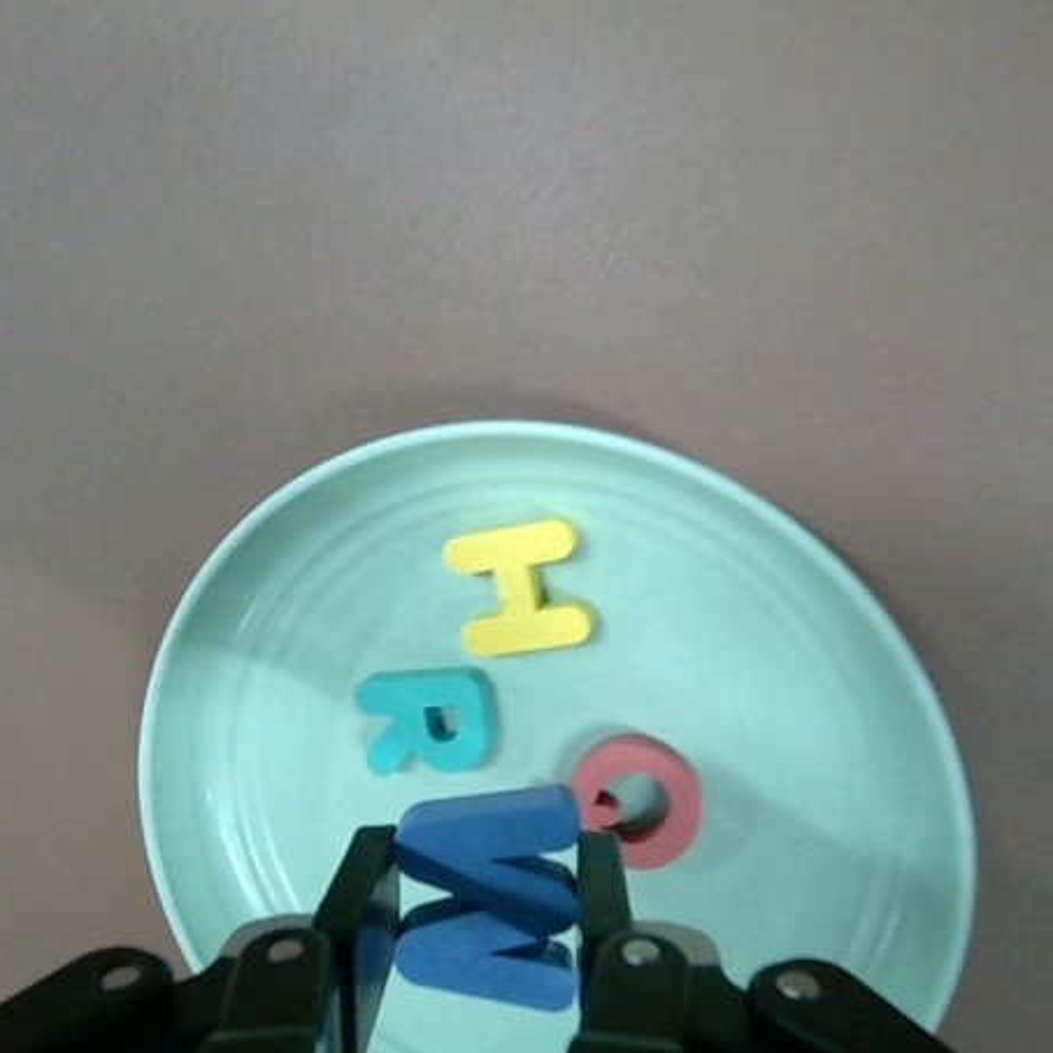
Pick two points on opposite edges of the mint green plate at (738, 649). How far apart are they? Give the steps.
Real size ≈ 18.5 cm
Opposite edges: (151, 676), (952, 742)
Size in the image = sqrt((952 - 151)^2 + (742 - 676)^2) = 804 px
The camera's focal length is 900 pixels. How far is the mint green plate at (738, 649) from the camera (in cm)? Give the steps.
Depth = focal length * real size / size in the image = 900 * 18.5 / 804 = 20.7 cm
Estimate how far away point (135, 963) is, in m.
0.116
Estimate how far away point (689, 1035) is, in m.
0.106
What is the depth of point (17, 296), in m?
0.243
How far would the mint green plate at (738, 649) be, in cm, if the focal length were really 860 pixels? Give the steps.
Depth = focal length * real size / size in the image = 860 * 18.5 / 804 = 19.8 cm
